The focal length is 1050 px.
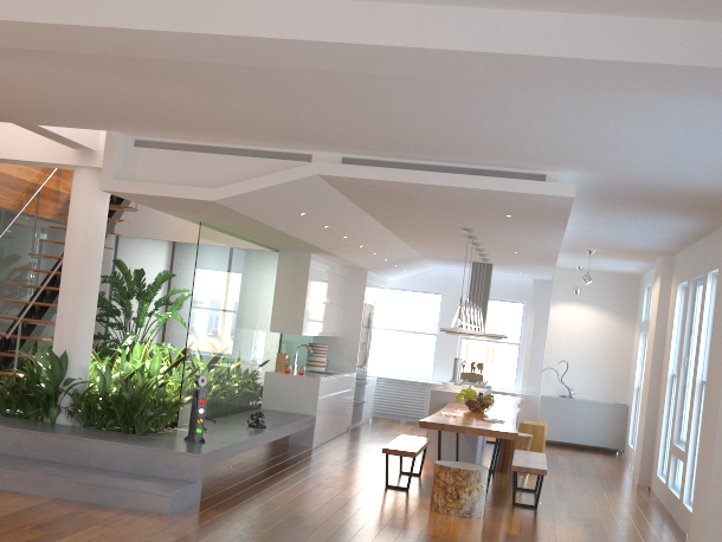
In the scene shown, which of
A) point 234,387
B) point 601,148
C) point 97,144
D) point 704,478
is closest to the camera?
point 601,148

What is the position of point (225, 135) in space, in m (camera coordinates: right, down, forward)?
(-0.95, -0.94, 7.36)

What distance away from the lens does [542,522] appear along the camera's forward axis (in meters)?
8.88

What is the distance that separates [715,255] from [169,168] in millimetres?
4881

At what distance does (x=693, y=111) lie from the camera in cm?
511

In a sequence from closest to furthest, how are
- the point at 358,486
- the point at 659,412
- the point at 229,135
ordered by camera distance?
1. the point at 229,135
2. the point at 358,486
3. the point at 659,412

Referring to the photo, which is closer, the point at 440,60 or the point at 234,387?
the point at 440,60

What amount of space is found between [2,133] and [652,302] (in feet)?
25.8

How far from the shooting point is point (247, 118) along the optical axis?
21.7ft

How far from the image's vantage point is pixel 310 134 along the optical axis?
6.92 meters

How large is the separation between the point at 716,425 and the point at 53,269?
6855 mm

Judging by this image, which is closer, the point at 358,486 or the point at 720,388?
the point at 720,388

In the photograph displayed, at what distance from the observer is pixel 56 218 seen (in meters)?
11.8

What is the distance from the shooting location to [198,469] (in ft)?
26.2

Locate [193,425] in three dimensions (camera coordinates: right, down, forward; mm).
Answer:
(-1396, 1288, 8693)

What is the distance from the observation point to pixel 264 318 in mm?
12163

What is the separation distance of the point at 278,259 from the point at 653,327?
4519mm

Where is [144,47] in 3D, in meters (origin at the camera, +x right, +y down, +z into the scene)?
(-0.97, -1.00, 4.72)

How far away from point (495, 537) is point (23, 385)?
425 centimetres

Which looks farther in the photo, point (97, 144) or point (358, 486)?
point (358, 486)

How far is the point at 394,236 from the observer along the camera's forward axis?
1176 centimetres

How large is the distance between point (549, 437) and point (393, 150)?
961 cm

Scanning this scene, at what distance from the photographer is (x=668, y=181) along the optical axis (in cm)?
720
